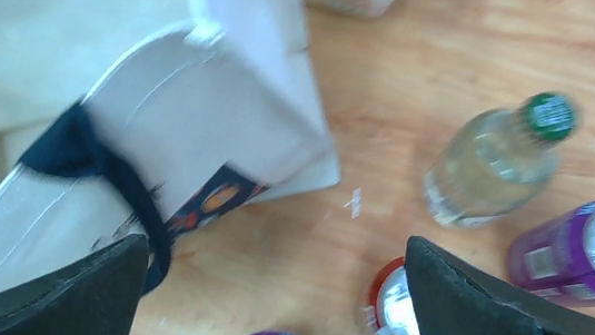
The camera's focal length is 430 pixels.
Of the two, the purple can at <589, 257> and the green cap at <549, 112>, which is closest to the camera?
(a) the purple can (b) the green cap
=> b
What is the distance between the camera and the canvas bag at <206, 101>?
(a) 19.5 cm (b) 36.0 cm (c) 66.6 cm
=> a
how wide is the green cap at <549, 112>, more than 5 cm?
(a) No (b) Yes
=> a
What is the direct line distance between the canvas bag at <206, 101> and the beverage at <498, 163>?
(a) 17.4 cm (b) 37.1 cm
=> a
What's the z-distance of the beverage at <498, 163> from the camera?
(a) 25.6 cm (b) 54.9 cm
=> a
